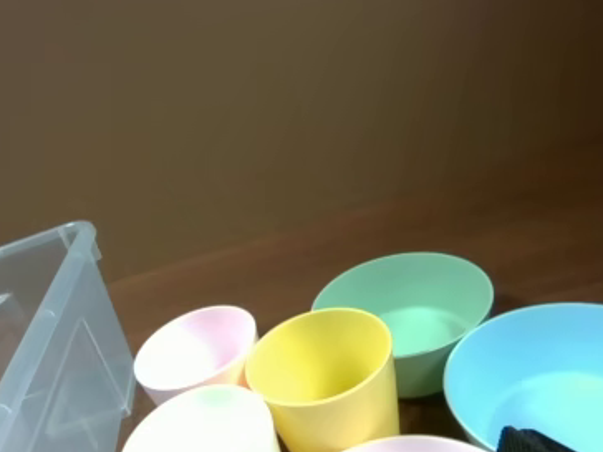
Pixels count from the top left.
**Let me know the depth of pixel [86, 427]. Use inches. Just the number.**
11.4

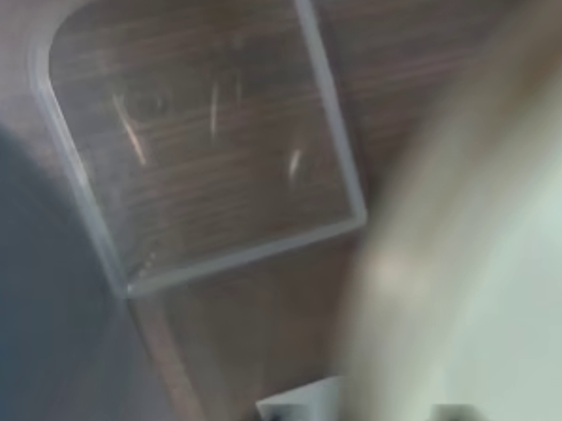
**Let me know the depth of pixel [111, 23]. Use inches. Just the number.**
6.3

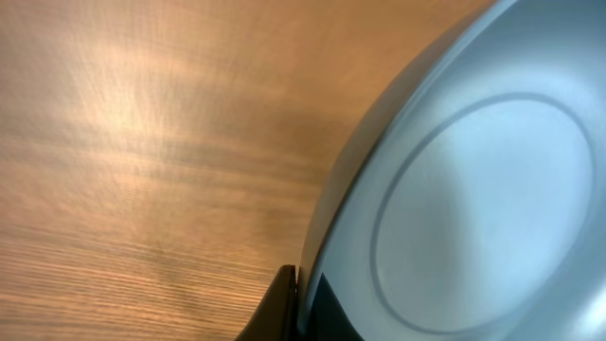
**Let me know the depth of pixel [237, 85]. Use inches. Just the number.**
8.9

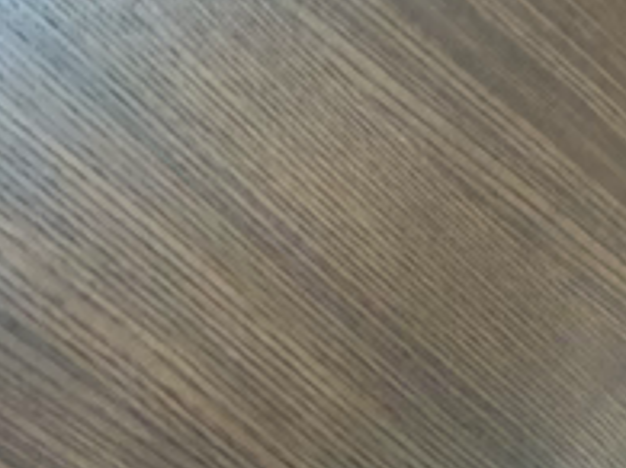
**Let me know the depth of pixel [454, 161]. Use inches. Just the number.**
11.6

